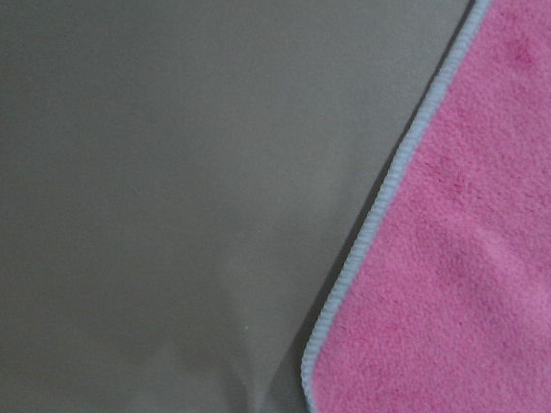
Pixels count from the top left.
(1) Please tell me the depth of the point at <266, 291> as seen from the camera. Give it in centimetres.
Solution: 16.9 centimetres or so.
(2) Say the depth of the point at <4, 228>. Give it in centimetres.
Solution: Approximately 15.0 centimetres.
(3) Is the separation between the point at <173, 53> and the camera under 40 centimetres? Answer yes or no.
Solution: Yes
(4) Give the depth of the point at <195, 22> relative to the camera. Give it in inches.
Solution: It's roughly 6.4 inches from the lens.
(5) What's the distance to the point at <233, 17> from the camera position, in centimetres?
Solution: It's about 16.6 centimetres away.
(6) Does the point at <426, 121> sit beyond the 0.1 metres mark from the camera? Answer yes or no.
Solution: Yes
